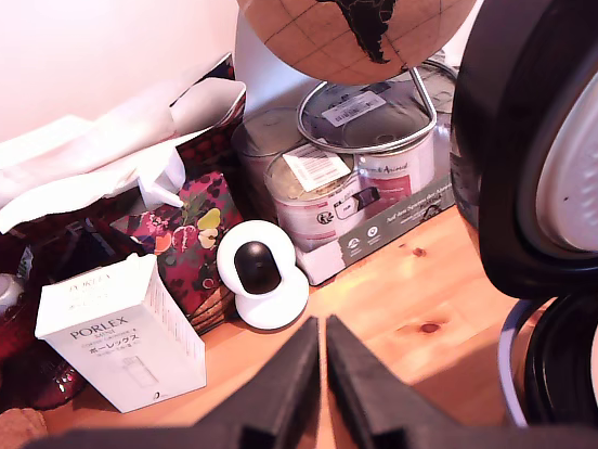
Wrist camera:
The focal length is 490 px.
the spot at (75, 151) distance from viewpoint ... 17.9 in
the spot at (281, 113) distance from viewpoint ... 23.6 in
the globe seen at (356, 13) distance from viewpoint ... 15.3 in
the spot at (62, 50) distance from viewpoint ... 20.5 in
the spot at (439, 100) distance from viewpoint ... 22.5 in
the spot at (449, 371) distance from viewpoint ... 18.0 in
